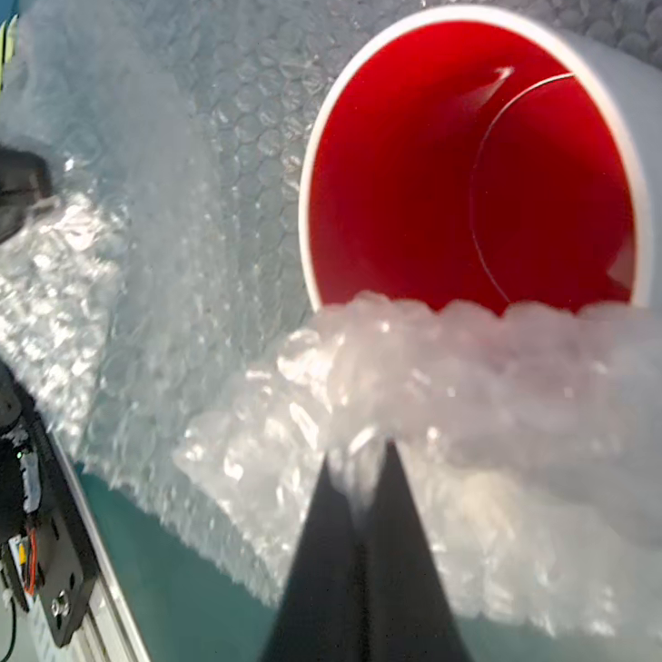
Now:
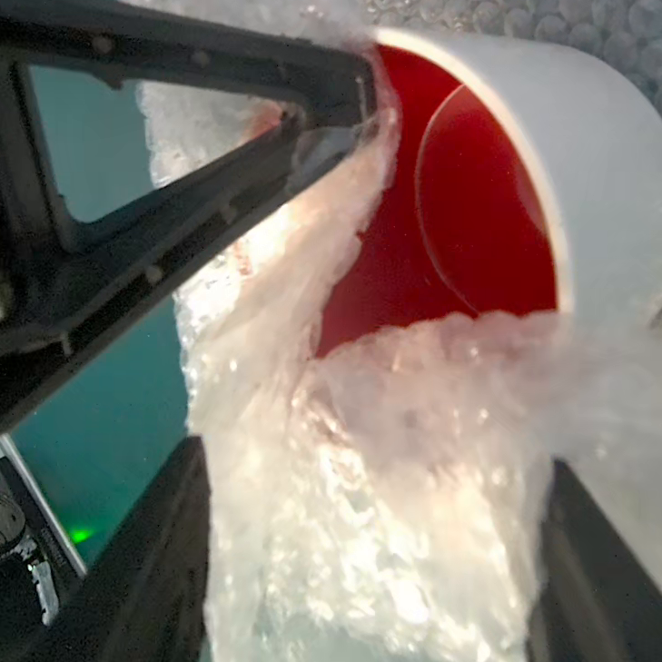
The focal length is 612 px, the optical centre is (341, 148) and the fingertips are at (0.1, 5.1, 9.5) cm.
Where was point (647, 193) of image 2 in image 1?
out of view
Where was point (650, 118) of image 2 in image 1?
out of view
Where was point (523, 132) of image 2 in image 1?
[628, 127]
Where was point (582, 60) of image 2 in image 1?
out of view
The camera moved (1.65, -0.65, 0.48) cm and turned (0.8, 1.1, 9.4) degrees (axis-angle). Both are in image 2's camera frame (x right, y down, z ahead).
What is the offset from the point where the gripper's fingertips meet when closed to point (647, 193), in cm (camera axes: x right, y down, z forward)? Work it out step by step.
Match in image 1: out of view, so can't triangulate
Depth: about 12.8 cm
Right of the camera = (x - centre x) * depth / focal length = (647 - 341) * 12.8 / 612 = 6.4 cm
Down from the camera = (y - centre y) * depth / focal length = (193 - 148) * 12.8 / 612 = 0.9 cm
From the fingertips = (right, down, depth) - fingertips = (6.4, 0.9, 12.8) - (0.1, 5.1, 9.5) = (6.3, -4.2, 3.3) cm
Between the fingers? no
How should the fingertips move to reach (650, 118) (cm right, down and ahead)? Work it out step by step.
Match in image 1: out of view, so can't triangulate
Depth: about 14.6 cm
Right of the camera = (x - centre x) * depth / focal length = (650 - 341) * 14.6 / 612 = 7.4 cm
Down from the camera = (y - centre y) * depth / focal length = (118 - 148) * 14.6 / 612 = -0.7 cm
From the fingertips = (right, down, depth) - fingertips = (7.4, -0.7, 14.6) - (0.1, 5.1, 9.5) = (7.3, -5.8, 5.1) cm
Between the fingers? no
